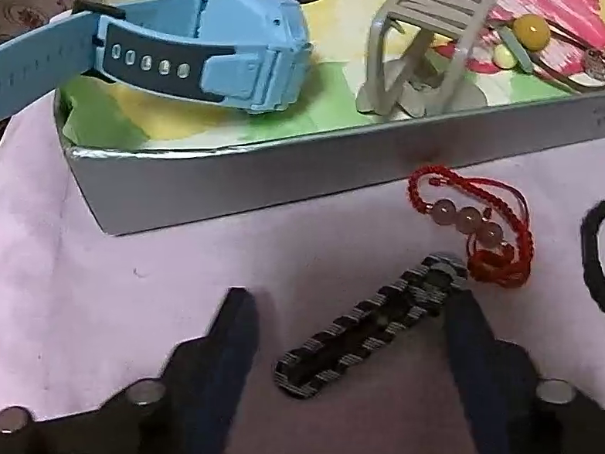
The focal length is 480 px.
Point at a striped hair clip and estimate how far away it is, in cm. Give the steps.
Pixel: (370, 328)
Endpoints: (357, 303), (386, 346)
Apparent span = √((386 − 357)² + (346 − 303)²) = 52 px
Real span ≈ 1.4 cm
Distance = focal length × real span / apparent span = 480 × 1.4 / 52 = 12.9 cm
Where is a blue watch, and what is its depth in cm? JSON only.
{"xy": [173, 53], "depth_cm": 12.8}
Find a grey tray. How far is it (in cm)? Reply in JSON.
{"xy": [219, 185], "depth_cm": 12.9}
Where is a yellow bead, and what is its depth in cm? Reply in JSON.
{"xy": [532, 30], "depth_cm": 19.0}
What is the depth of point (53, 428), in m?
0.066
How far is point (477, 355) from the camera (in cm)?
9.0
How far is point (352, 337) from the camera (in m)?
0.120
